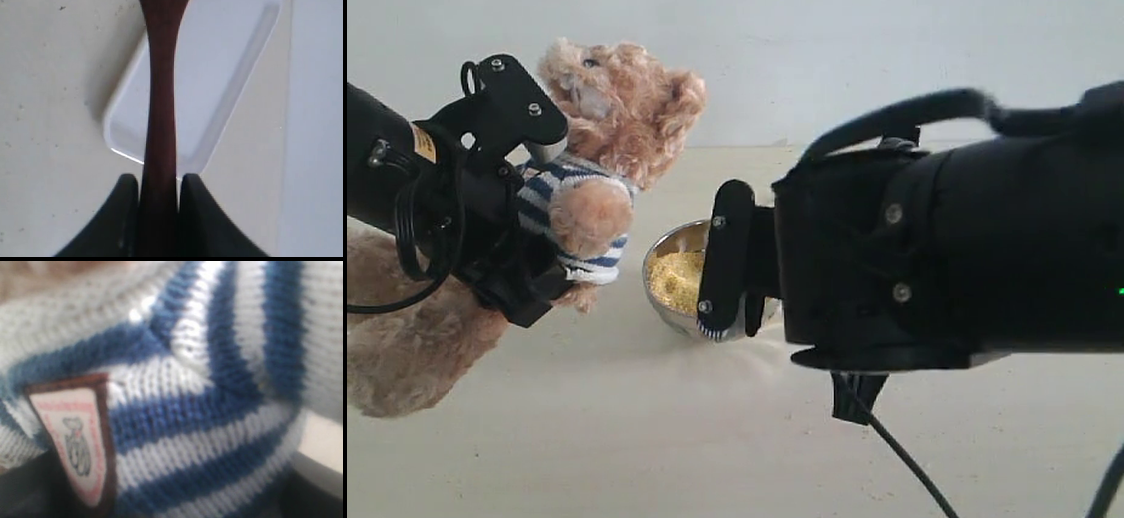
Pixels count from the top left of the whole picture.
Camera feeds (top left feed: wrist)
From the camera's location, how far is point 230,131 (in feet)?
1.574

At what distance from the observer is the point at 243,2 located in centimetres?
40.4

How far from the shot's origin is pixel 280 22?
1.605 feet

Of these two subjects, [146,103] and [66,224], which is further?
[146,103]

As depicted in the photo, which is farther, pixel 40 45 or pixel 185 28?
pixel 185 28

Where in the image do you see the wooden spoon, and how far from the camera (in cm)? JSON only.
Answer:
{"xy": [161, 112], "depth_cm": 10.9}

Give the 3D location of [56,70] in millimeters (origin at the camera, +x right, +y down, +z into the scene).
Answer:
(-81, -41, 252)

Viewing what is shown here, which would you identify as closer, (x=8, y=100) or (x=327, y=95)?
(x=8, y=100)

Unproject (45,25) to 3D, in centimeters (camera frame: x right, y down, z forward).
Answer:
(-8.3, -6.8, 23.5)

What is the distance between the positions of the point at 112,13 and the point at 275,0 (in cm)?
25.6

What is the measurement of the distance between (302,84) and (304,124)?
0.248ft

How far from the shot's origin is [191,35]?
0.352 metres

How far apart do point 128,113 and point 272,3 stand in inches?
9.93

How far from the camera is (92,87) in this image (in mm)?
280

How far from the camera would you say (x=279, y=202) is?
0.732 meters

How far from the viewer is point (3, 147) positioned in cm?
24.1

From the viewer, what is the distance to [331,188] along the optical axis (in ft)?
2.096

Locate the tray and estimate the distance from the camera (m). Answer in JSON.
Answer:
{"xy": [228, 46], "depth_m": 0.410}
